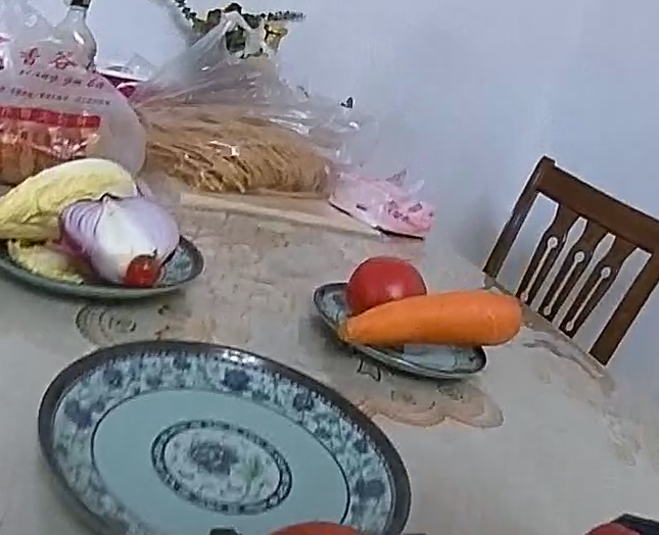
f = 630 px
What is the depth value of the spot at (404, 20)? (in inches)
Around 55.1 in

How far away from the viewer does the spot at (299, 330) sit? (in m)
Around 0.469 m

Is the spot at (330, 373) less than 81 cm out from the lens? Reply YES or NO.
YES

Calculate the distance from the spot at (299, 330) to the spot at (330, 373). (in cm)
Around 6.1 cm

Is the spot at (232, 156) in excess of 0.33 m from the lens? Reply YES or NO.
YES

